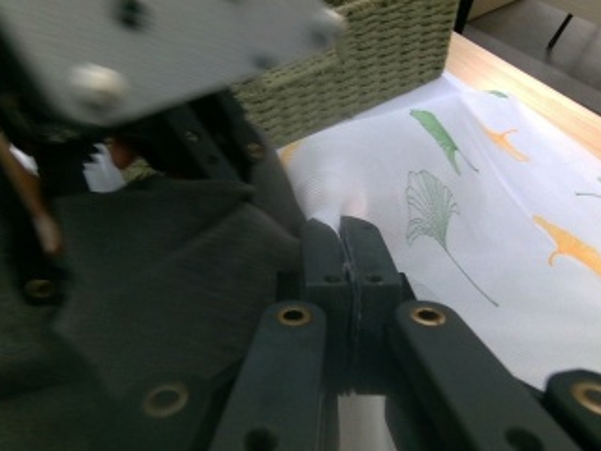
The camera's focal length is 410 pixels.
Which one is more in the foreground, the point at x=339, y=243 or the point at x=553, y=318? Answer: point at x=339, y=243
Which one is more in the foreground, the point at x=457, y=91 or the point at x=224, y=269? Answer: point at x=224, y=269
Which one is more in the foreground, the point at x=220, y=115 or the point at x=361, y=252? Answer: point at x=361, y=252
